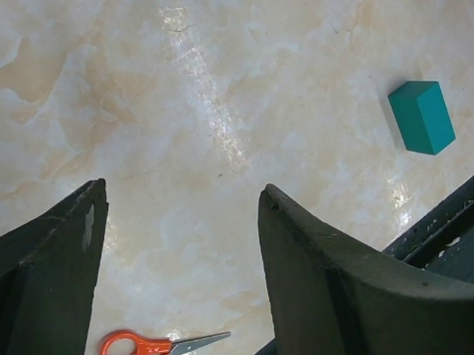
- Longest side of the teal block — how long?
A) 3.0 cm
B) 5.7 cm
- B) 5.7 cm
